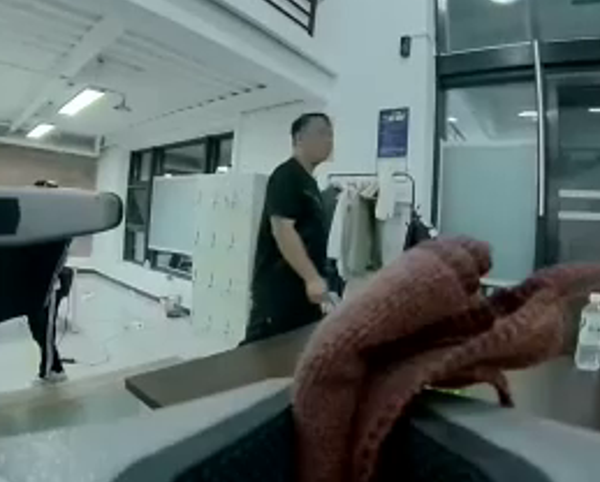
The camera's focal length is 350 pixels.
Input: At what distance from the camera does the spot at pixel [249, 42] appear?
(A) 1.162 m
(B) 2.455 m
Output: (B)
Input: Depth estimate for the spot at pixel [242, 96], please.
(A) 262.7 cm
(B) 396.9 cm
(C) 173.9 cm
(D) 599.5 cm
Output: (B)
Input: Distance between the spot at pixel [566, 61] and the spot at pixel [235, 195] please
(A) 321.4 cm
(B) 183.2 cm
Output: (A)
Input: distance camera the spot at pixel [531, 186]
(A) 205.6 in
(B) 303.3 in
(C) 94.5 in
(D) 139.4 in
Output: (C)
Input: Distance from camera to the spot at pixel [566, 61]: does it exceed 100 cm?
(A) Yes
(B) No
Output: (A)
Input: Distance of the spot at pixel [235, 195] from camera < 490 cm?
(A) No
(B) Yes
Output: (B)
